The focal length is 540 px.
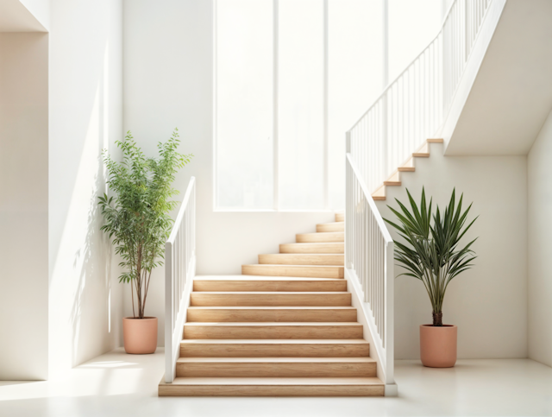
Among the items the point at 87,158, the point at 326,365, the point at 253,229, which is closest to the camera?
the point at 326,365

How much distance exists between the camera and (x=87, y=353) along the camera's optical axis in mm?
5281

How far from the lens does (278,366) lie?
4230 millimetres

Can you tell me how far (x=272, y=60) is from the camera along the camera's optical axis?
675cm

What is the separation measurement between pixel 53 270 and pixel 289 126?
3.41 metres

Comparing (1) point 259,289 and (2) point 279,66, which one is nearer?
(1) point 259,289

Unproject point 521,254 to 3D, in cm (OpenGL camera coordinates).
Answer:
(259, -48, -565)

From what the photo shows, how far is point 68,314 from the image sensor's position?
15.9 feet

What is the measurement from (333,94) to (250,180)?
1551 mm

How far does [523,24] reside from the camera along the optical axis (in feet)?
14.0

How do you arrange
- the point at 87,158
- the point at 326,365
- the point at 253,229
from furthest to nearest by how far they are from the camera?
the point at 253,229 > the point at 87,158 > the point at 326,365

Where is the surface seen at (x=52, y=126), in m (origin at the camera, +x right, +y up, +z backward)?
(-1.92, 0.70, -4.60)

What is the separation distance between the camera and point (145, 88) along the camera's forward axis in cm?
637

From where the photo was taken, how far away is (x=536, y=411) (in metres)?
3.70

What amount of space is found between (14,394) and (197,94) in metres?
3.75

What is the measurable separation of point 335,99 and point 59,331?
4239mm

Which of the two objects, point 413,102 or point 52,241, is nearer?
point 52,241

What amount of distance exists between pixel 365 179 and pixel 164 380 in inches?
128

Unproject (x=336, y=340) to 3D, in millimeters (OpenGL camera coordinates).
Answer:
(522, -1132, -4598)

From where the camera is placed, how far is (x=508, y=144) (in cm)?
551

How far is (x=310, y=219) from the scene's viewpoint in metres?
6.59

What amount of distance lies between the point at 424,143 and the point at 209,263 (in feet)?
9.23

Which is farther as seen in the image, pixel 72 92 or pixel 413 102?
pixel 413 102
